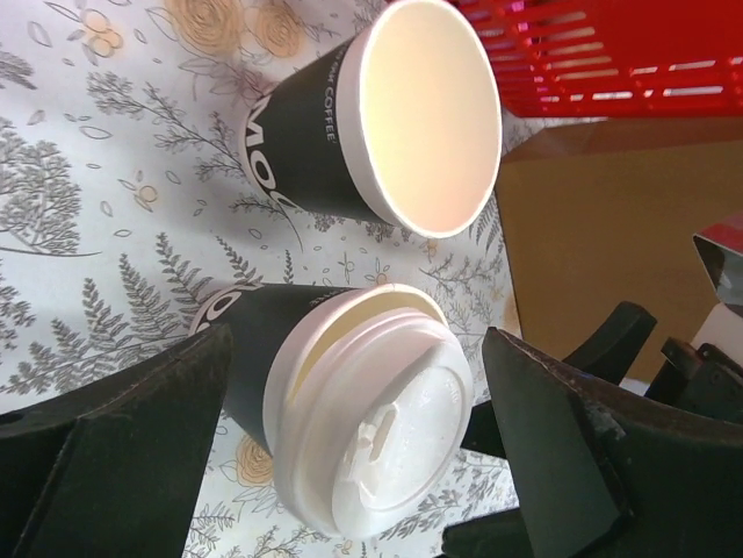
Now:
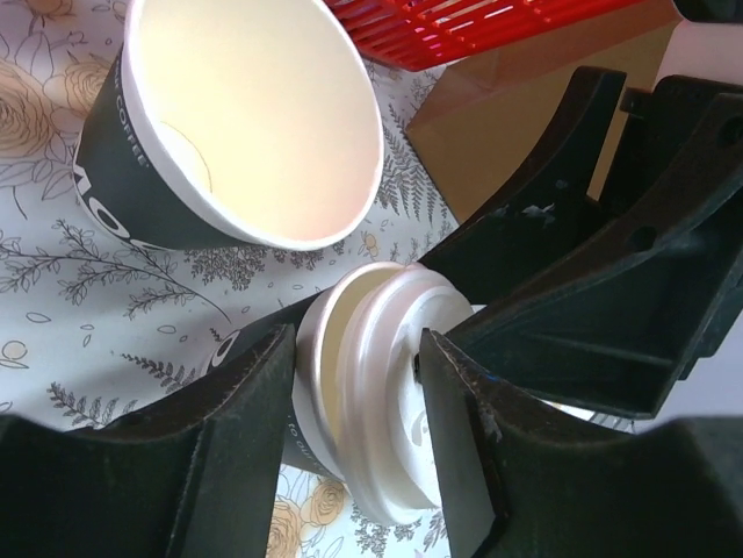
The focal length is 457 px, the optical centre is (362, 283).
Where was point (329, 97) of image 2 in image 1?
[464, 87]
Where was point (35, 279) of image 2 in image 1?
[182, 148]
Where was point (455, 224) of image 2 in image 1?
[506, 263]
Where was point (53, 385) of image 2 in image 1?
[162, 234]
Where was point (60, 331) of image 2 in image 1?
[183, 196]
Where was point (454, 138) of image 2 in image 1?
[533, 184]
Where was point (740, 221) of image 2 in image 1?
out of view
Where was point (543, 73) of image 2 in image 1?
[632, 150]
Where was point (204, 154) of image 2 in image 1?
hidden
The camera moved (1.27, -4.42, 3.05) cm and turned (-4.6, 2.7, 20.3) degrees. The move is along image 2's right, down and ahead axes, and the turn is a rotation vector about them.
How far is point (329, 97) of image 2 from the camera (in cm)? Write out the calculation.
Match in image 1: (464, 87)
Lens distortion: small
Without the rotation = (464, 87) rotated by (4.6, -2.7, -20.3) degrees = (363, 23)
Disparity in y = 23 - 97 = -74 px
Pixels from centre = 23 - 283 = -260 px
Depth = (focal length × move down - pixels from centre × move ahead) / disparity = (457 × (-4.42) - (-260) × 3.05) / (-74) = (-2019.94 - (-793)) / (-74) = -1226.94 / (-74) = 16.6 cm
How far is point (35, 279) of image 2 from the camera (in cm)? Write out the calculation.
Match in image 1: (182, 148)
Lens distortion: small
Without the rotation = (182, 148) rotated by (4.6, -2.7, -20.3) degrees = (109, 183)
Disparity in y = 183 - 279 = -96 px
Pixels from centre = 183 - 283 = -100 px
Depth = (focal length × move down - pixels from centre × move ahead) / disparity = (457 × (-4.42) - (-100) × 3.05) / (-96) = (-2019.94 - (-305)) / (-96) = -1714.94 / (-96) = 17.9 cm
